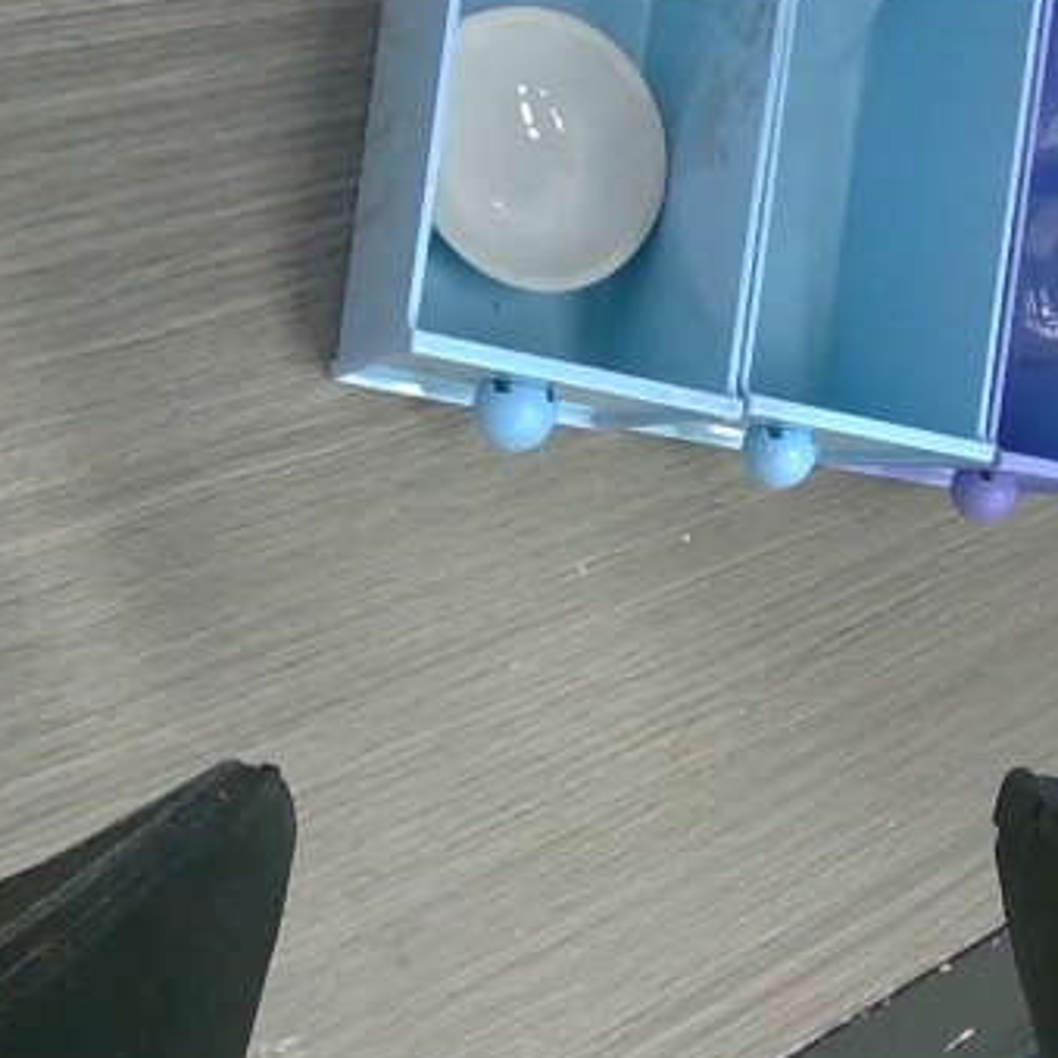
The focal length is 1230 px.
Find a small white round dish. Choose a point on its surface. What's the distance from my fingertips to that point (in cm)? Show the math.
Where the fingertips would meet: pixel (640, 784), depth ≈ 14.9 cm
Small white round dish: pixel (550, 191), depth ≈ 29.4 cm
Ahead = object depth - fingertip depth = 29.4 - 14.9 = 14.5 cm
Right of the fingertips ≈ -2.5 cm
Down from the fingertips ≈ -12.4 cm
Total distance = √(ahead² + right² + down²) = √(14.5² + (-2.5)² + (-12.4)²) = 19.2 cm
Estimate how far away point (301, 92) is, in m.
0.29
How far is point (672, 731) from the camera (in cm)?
36.0
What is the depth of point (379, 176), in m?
0.28
